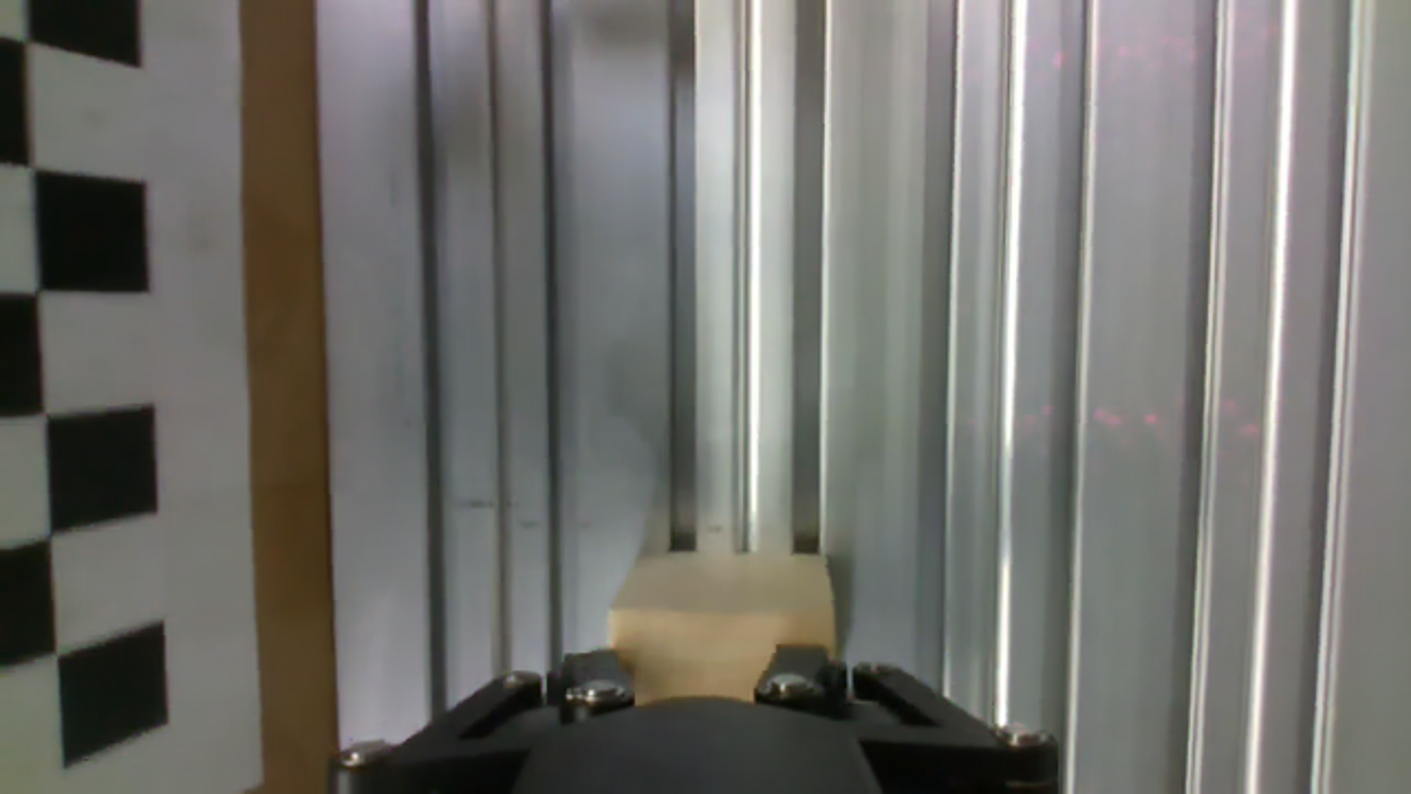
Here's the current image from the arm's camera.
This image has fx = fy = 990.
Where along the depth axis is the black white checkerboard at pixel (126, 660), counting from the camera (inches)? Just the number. 10.4
